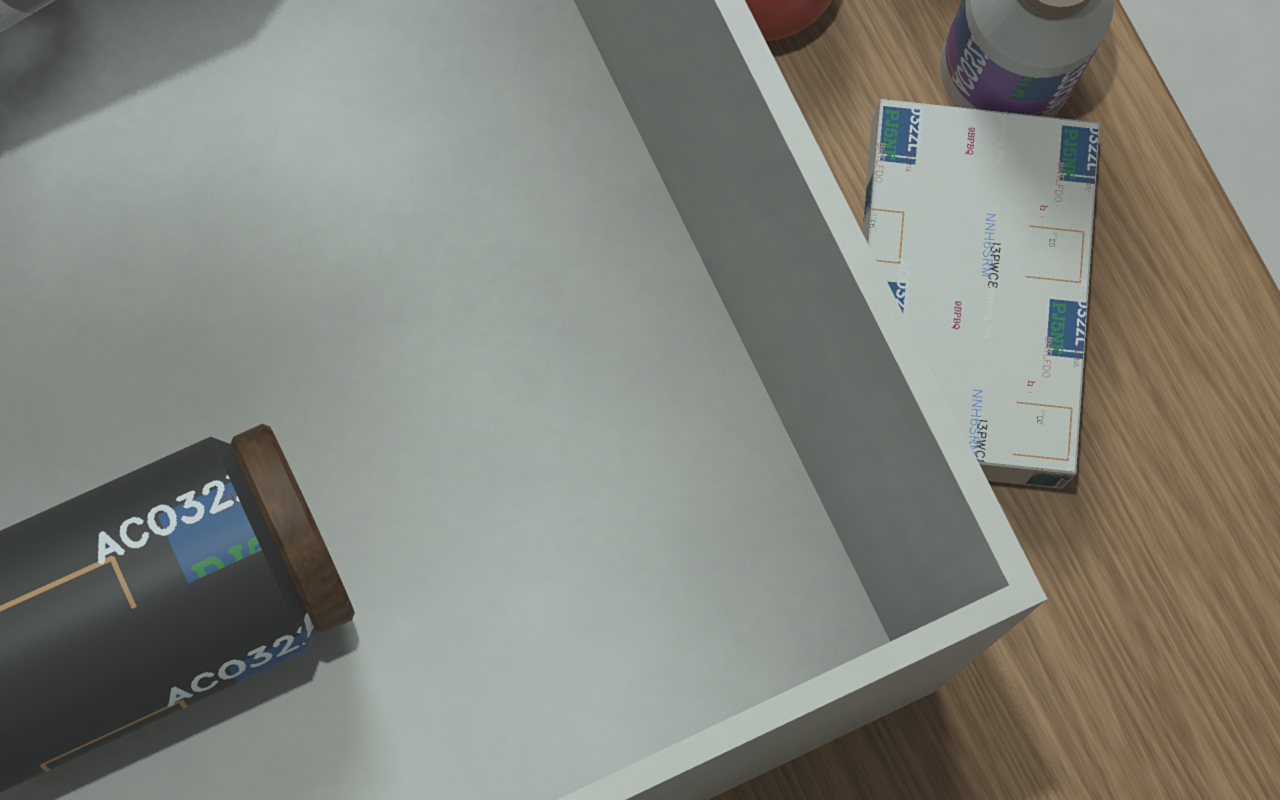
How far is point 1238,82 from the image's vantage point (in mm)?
1864

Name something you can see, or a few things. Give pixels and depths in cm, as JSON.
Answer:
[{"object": "box", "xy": [991, 270], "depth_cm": 107.1}]

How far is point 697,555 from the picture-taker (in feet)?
3.511

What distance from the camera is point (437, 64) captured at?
3.628 feet

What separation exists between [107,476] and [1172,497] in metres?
0.388

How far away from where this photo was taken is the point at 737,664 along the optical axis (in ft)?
3.485

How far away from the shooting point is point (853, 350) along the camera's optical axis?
91.4cm

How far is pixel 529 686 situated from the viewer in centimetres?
105.7

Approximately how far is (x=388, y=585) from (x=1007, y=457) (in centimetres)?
22.7

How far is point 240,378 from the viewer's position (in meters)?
1.077

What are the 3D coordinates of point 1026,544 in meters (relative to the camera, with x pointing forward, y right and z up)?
(1.080, 0.141, -0.053)

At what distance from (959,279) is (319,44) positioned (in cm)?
25.4

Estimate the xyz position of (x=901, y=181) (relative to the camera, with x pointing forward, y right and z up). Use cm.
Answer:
(107.7, 9.5, 8.0)

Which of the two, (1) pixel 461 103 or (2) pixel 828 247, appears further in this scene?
(1) pixel 461 103

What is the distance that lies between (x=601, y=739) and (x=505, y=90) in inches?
9.64

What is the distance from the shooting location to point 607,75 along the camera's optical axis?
43.62 inches

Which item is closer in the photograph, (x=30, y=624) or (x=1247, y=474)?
(x=30, y=624)
